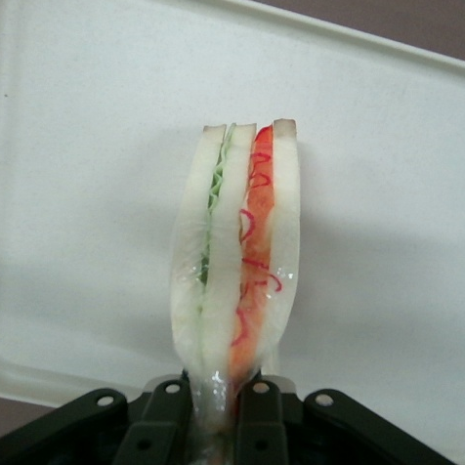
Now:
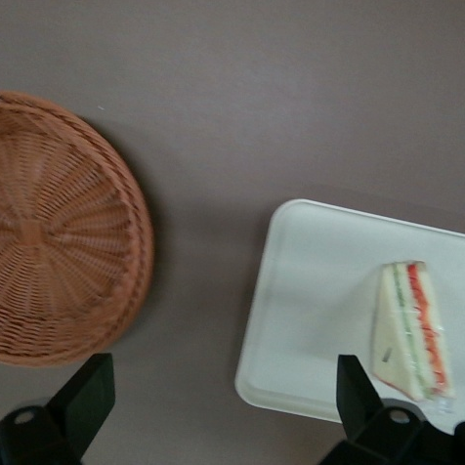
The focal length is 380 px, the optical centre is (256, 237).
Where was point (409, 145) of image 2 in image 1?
out of view
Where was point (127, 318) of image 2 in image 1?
out of view
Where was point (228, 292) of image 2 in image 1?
out of view
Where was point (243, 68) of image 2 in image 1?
out of view
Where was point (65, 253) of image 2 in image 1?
out of view
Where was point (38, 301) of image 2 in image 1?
out of view
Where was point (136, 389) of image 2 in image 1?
out of view
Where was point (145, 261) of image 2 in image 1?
out of view
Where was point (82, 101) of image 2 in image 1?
out of view
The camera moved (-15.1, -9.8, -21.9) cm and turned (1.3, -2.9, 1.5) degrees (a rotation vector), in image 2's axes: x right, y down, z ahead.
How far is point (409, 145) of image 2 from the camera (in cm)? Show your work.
Same point in image 1: out of view, so can't triangulate
Depth ≈ 40.9 cm
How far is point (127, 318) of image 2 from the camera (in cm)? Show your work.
Same point in image 1: out of view, so can't triangulate
Depth ≈ 40.5 cm
